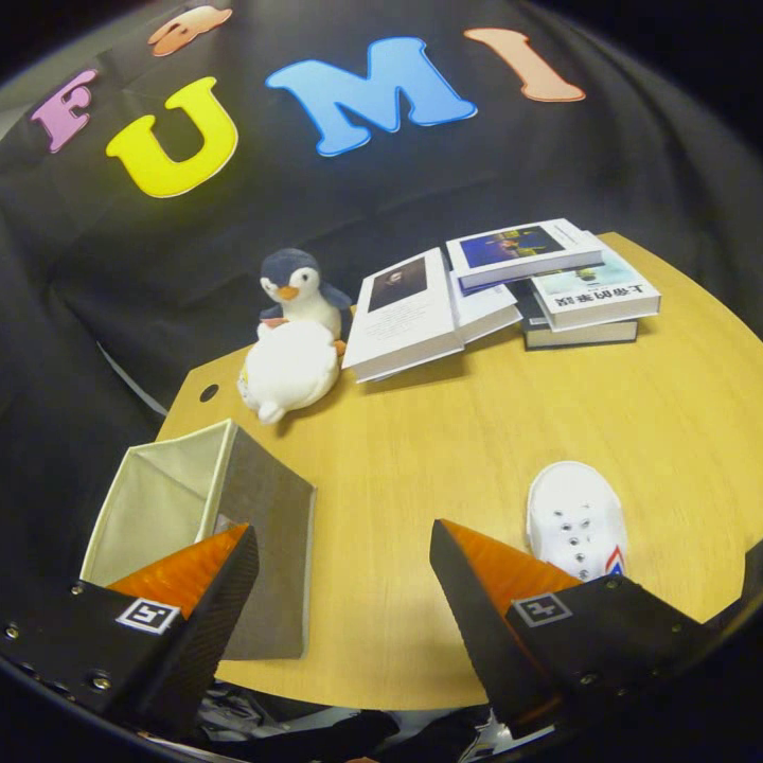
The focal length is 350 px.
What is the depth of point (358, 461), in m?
0.44
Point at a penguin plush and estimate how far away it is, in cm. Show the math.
Pixel: (306, 298)
Endpoints: (262, 289), (349, 308)
Size in the image = √((349 - 262)² + (308 - 289)²) = 89 px
Actual size ≈ 15.5 cm
Depth = focal length · actual size / size in the image = 350 · 15.5 / 89 = 61.0 cm
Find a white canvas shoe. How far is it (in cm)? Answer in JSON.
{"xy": [574, 517], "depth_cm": 22.5}
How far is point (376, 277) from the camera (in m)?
0.65
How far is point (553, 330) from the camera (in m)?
0.39
